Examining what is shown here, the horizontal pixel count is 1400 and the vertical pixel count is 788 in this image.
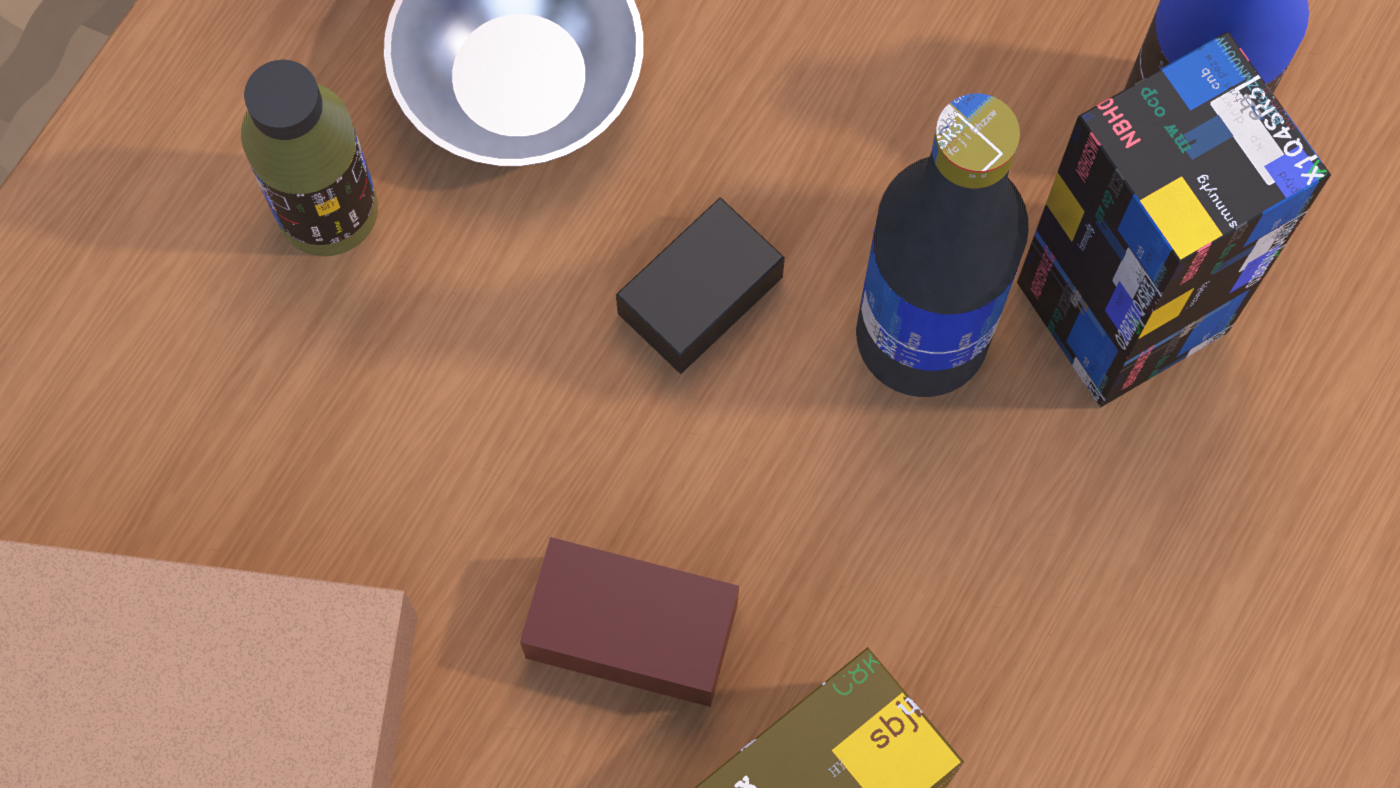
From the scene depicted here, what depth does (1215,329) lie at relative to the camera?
1083mm

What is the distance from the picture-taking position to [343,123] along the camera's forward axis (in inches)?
40.76

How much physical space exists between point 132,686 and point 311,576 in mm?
100

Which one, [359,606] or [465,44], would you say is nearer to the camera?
[359,606]

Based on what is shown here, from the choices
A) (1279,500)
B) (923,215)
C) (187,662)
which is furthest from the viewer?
(1279,500)

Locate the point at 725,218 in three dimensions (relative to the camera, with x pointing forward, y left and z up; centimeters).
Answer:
(109.5, -1.1, 7.8)

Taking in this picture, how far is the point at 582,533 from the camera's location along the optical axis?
108.3 cm

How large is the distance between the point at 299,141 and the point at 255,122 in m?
0.02

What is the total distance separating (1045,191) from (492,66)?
26.1 cm

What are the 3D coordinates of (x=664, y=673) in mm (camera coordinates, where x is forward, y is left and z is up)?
(1028, 15, -116)

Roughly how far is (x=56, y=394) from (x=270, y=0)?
0.691ft

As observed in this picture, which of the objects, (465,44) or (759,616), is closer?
(759,616)

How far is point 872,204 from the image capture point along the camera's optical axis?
1.13 meters

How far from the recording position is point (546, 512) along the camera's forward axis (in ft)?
3.56

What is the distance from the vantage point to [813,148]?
113.5 cm

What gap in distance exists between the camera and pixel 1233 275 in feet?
3.27

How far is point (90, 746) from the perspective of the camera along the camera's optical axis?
39.50 inches
